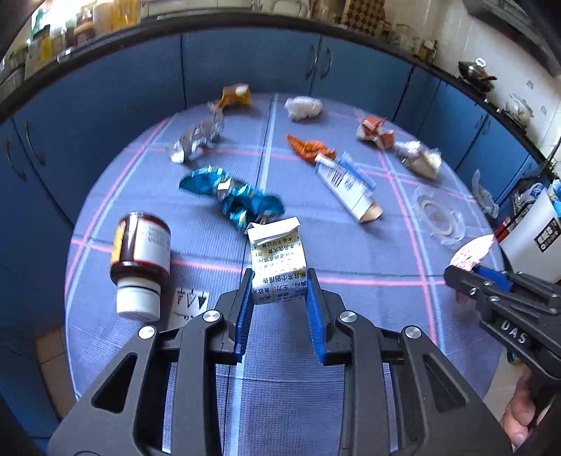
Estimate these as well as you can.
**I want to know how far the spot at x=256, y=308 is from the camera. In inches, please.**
5.6

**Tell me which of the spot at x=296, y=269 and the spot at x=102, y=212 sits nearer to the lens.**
spot at x=296, y=269

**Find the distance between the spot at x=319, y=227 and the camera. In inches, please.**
7.5

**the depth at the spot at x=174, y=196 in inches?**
7.6

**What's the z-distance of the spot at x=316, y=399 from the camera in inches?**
4.2

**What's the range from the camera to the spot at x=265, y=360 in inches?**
4.8

